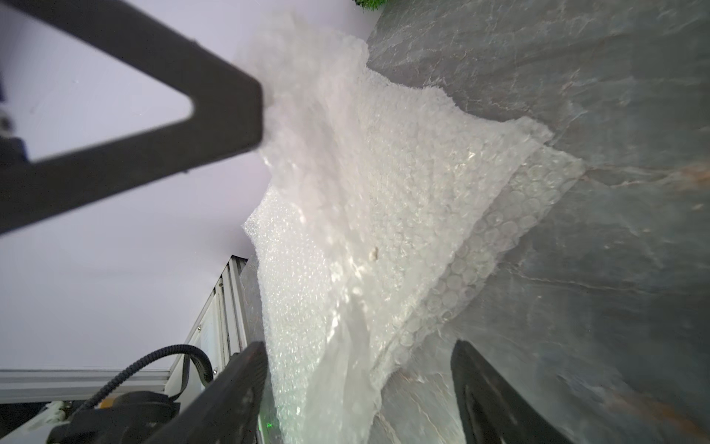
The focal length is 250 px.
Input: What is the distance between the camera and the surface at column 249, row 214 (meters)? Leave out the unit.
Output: 0.486
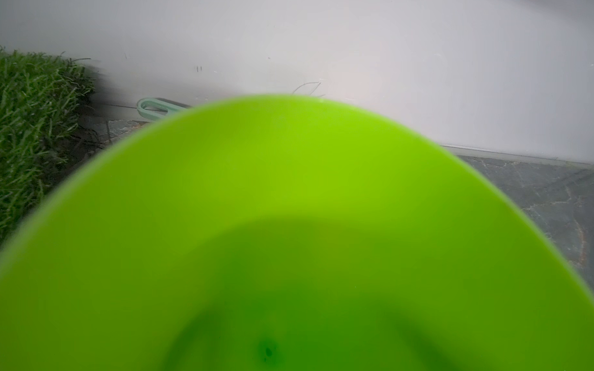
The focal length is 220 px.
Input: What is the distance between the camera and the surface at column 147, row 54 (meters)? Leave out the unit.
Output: 0.225
